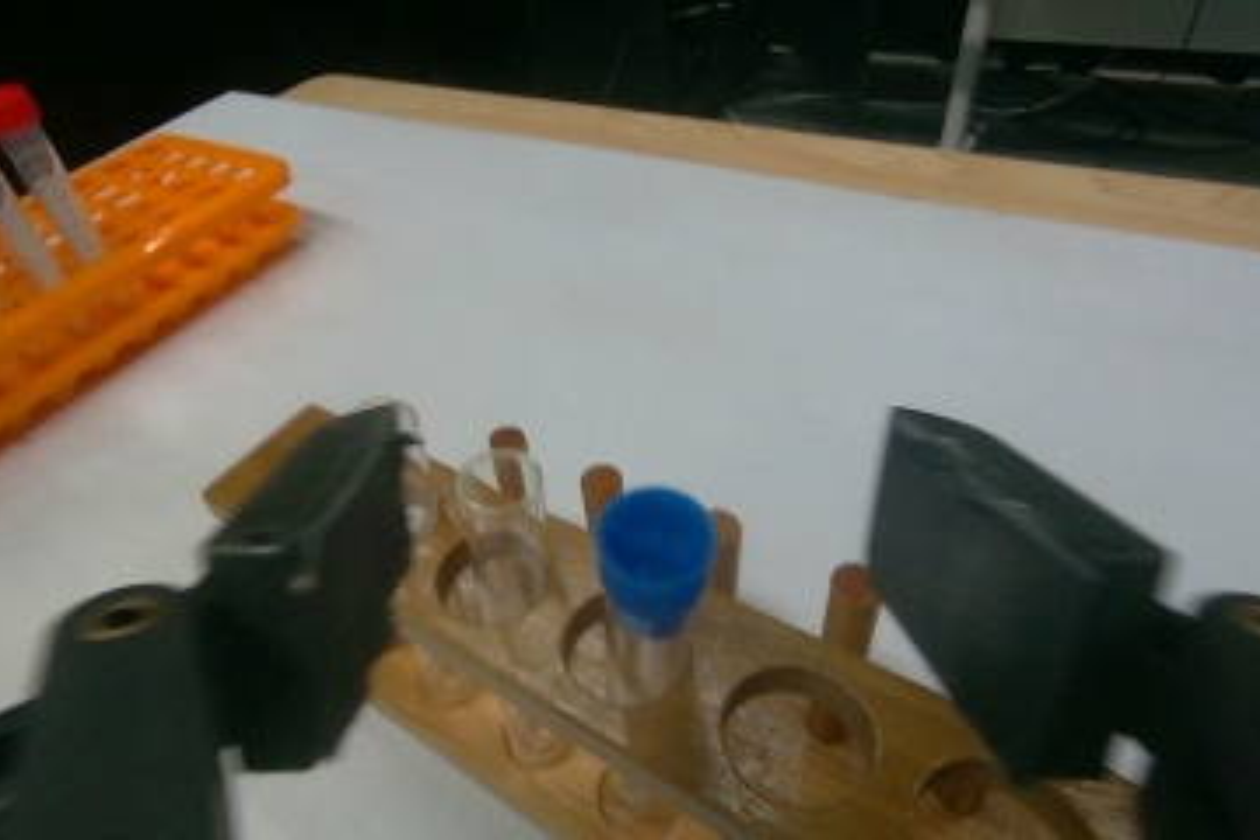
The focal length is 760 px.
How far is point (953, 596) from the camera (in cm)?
7.8
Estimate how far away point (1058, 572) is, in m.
0.064
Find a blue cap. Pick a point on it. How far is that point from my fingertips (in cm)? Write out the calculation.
Where the fingertips would meet: pixel (622, 463), depth ~ 11.2 cm
Blue cap: pixel (659, 537), depth ~ 10.5 cm
Ahead = object depth - fingertip depth = 10.5 - 11.2 = -0.7 cm
Right of the fingertips ~ 0.5 cm
Down from the fingertips ~ 1.0 cm
Straight-line distance = sqrt(ahead**2 + right**2 + down**2) = sqrt((-0.7)**2 + 0.5**2 + 1.0**2) = 1.3 cm
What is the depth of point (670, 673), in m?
0.120
